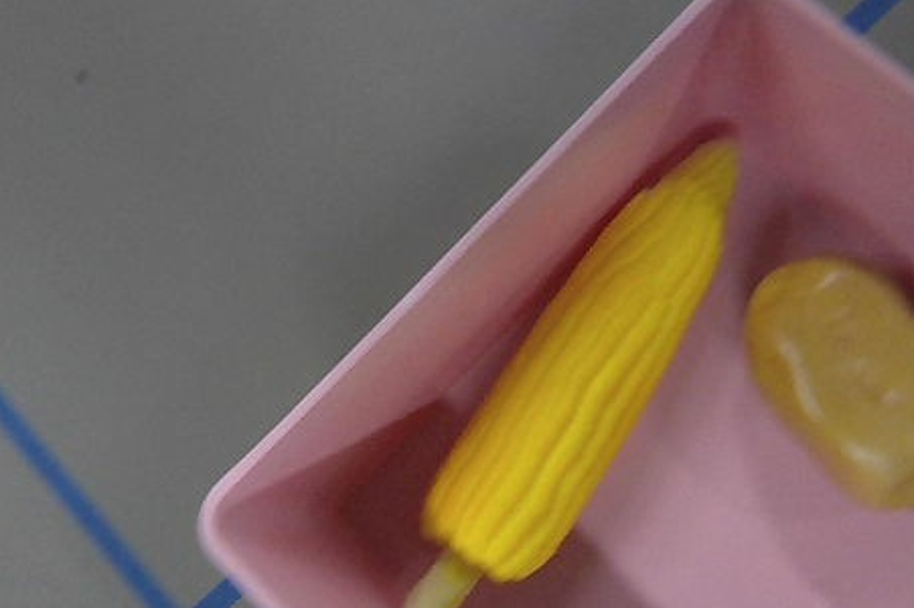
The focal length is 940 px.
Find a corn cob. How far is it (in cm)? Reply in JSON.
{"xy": [556, 420], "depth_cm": 31.9}
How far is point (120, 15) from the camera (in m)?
0.42
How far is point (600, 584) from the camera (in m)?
0.36
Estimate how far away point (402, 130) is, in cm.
39.4
